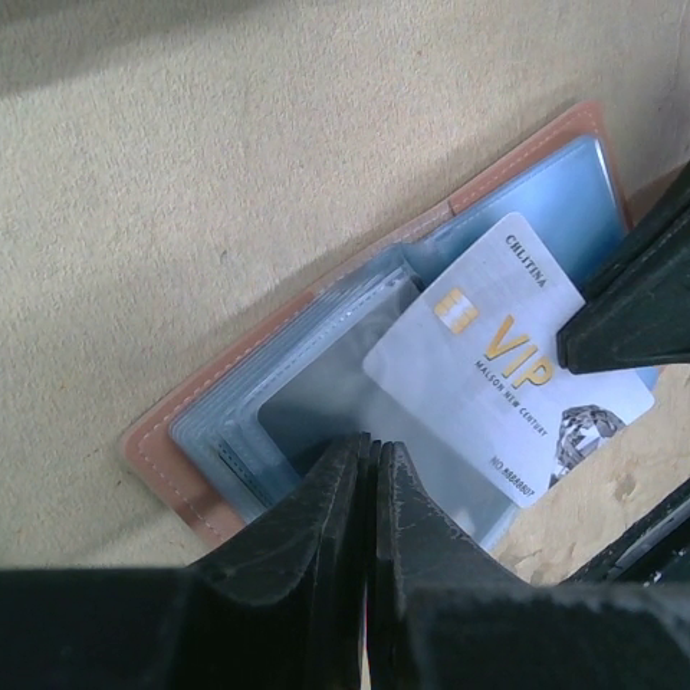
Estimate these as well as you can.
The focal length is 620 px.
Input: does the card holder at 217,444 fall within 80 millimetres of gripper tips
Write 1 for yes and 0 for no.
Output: 1
